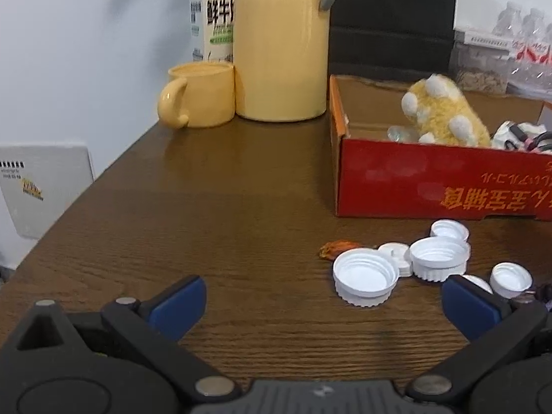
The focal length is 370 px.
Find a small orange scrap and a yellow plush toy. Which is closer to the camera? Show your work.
Small orange scrap: at (336, 248), depth: about 25.6 cm
Yellow plush toy: at (441, 113), depth: about 29.8 cm
Depths: 25.6 < 29.8
Answer: small orange scrap
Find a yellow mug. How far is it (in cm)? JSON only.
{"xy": [198, 97], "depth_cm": 46.8}
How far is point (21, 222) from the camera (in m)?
0.918
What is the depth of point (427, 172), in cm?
28.4
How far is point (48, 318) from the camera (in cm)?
7.2
